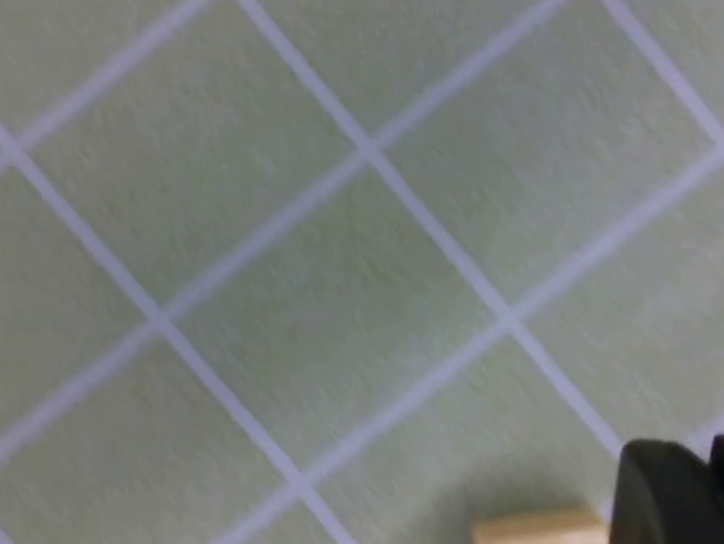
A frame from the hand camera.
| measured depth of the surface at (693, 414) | 0.171 m |
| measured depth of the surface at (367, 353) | 0.168 m |
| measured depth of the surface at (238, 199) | 0.165 m |
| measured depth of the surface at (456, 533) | 0.171 m |
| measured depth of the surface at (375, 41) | 0.164 m |
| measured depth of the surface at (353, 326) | 0.167 m |
